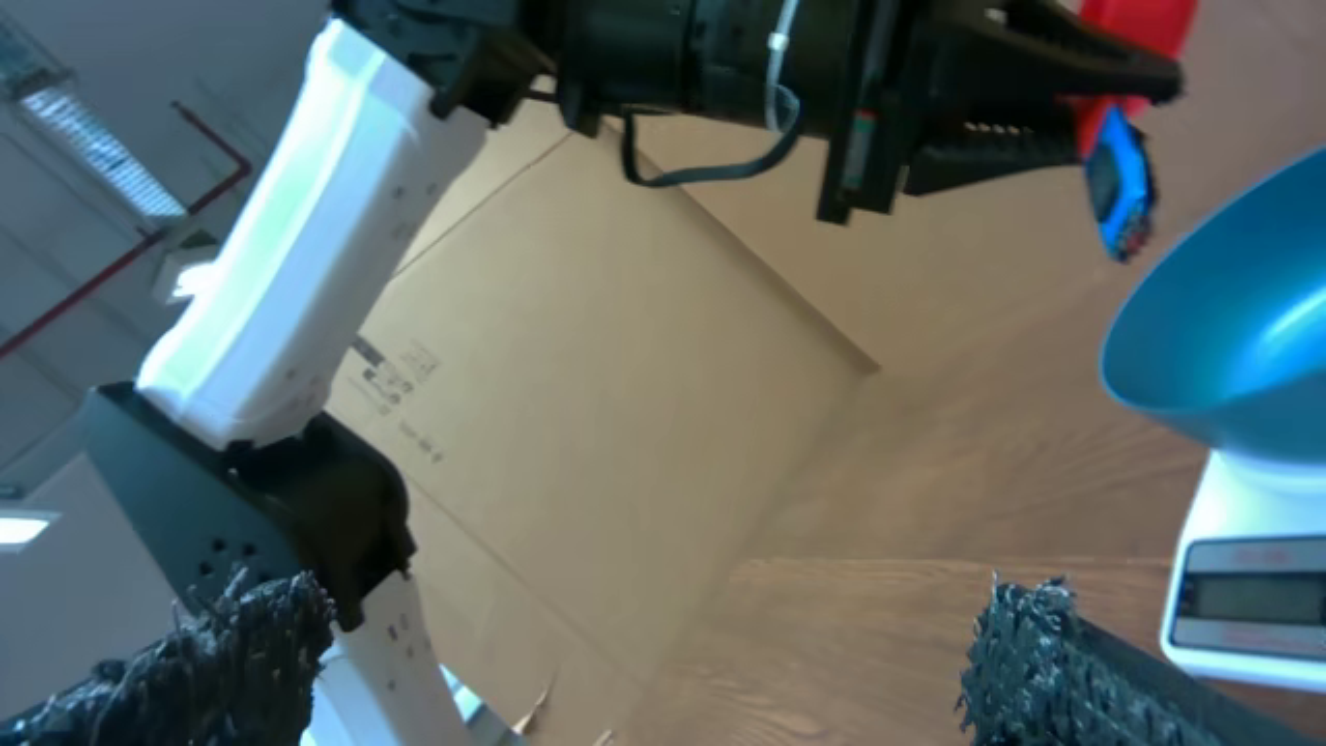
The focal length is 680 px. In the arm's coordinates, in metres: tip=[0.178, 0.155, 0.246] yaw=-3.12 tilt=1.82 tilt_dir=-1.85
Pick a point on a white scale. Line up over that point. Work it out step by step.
White scale: pixel (1246, 604)
Going straight down, the gripper lands: below the picture
Gap right in the picture ≈ 0.111 m
Gap up in the picture ≈ 0.198 m
Picture right, in the arm's axes = (cos(yaw), sin(yaw)) = (cos(-3.12), sin(-3.12)) = (-1.000, -0.022)
Picture up, in the arm's axes = (-sin(yaw), cos(yaw)) = (0.022, -1.000)
Move = gap right × picture right + gap up × picture up = 0.111 × (-1.000, -0.022) + 0.198 × (0.022, -1.000) = (-0.107, -0.200) m
Goal = tip + move = (0.178, 0.155) + (-0.107, -0.200) = (0.071, -0.045) m
Distance to move = √((-0.107)² + (-0.200)²) = 0.227 m
Lined up to begin with (within 0.02 m)? 0.227 ≥ 0.02, so no
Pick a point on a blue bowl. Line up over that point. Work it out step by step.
Blue bowl: pixel (1213, 359)
Going straight down, the gripper lands: below the picture
Gap right in the picture ≈ 0.218 m
Gap up in the picture ≈ 0.268 m
Picture right, in the arm's axes = (cos(yaw), sin(yaw)) = (cos(-3.12), sin(-3.12)) = (-1.000, -0.022)
Picture up, in the arm's axes = (-sin(yaw), cos(yaw)) = (0.022, -1.000)
Move = gap right × picture right + gap up × picture up = 0.218 × (-1.000, -0.022) + 0.268 × (0.022, -1.000) = (-0.212, -0.273) m
Goal = tip + move = (0.178, 0.155) + (-0.212, -0.273) = (-0.034, -0.118) m
Distance to move = √((-0.212)² + (-0.273)²) = 0.346 m
Lined up to begin with (within 0.02 m)? 0.346 ≥ 0.02, so no
